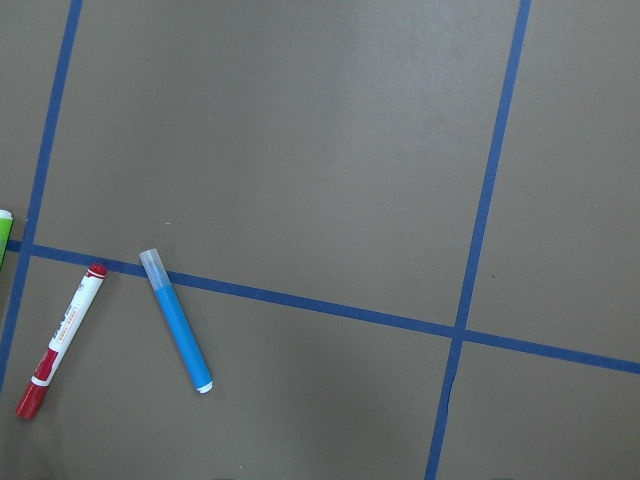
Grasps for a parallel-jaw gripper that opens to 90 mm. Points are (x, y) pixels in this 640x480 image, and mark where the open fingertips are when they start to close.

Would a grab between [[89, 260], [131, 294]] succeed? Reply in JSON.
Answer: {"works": false, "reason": "off_balance"}

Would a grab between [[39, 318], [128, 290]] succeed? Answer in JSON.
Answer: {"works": true}

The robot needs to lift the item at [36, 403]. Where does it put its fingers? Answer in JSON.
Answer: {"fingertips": [[47, 329], [83, 348]]}

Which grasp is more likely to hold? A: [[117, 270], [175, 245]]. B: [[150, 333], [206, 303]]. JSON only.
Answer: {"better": "B", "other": "off_balance"}

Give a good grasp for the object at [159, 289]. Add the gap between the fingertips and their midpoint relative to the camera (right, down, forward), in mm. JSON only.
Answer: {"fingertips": [[159, 327], [198, 310]], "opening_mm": 37, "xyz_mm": [-126, 72, 410]}

